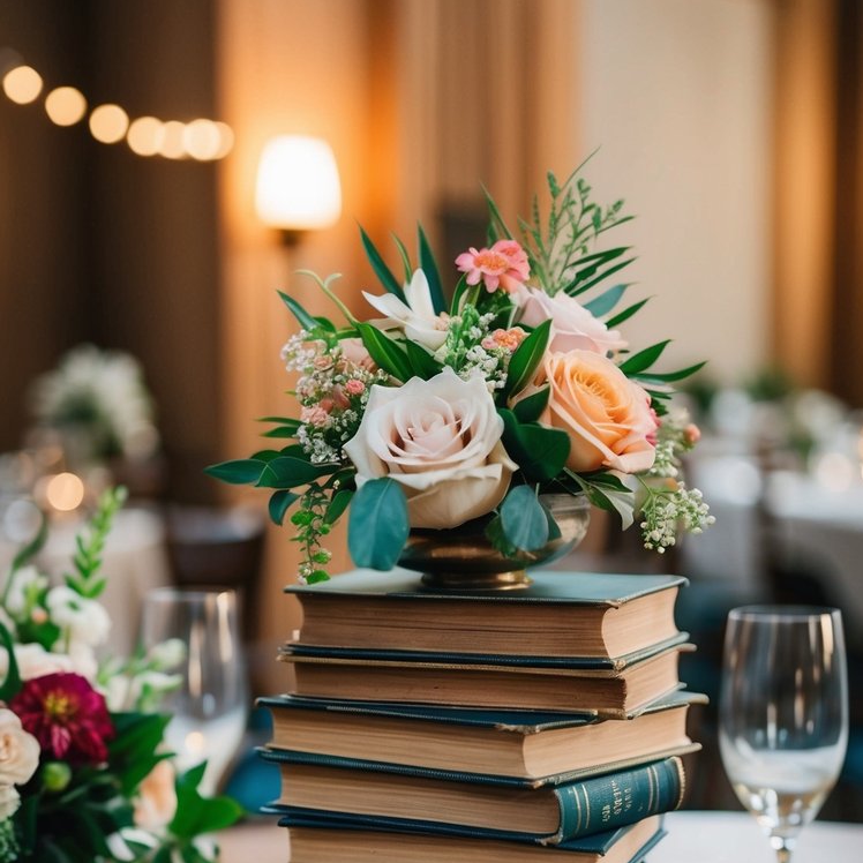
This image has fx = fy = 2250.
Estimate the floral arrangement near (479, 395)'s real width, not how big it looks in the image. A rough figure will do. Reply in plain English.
The floral arrangement near (479, 395): about 21cm.

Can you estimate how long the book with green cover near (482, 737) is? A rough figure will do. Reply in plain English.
I'd put the book with green cover near (482, 737) at 18cm.

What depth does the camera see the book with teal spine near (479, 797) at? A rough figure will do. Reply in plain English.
Around 97cm.

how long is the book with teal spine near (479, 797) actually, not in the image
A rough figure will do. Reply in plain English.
17cm end to end.

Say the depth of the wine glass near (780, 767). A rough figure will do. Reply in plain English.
I'd estimate 120cm.

